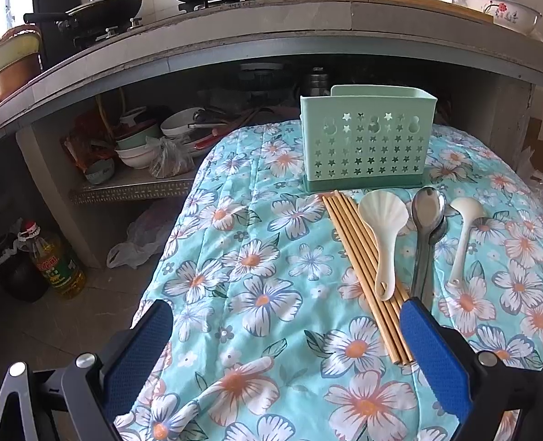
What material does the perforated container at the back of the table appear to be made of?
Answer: The perforated container appears to be made of plastic.
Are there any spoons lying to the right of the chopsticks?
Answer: Yes, there are spoons lying to the right of the chopsticks.
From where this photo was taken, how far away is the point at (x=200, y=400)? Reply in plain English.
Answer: I'd estimate 17.6 centimeters.
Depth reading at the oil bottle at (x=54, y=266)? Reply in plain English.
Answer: It's about 81.5 centimeters away.
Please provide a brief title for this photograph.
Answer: Utensils Beside a Green Holder
